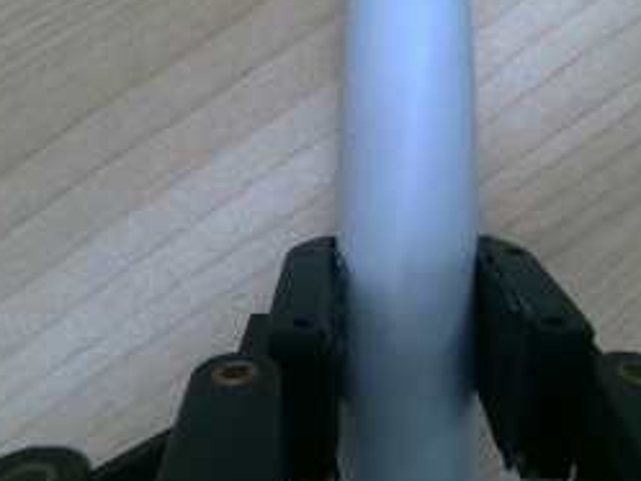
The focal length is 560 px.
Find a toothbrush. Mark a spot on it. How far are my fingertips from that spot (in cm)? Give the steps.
Where the fingertips would meet: at (395, 284), depth ~ 11.2 cm
Toothbrush: at (408, 201), depth ~ 8.4 cm
Forward = object depth - fingertip depth = 8.4 - 11.2 = -2.8 cm
Right of the fingertips ~ -0.1 cm
Down from the fingertips ~ -1.4 cm
Distance = sqrt(forward**2 + right**2 + down**2) = sqrt((-2.8)**2 + (-0.1)**2 + (-1.4)**2) = 3.1 cm
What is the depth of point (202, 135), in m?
0.112
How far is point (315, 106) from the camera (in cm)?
11.3
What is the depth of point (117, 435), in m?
0.110
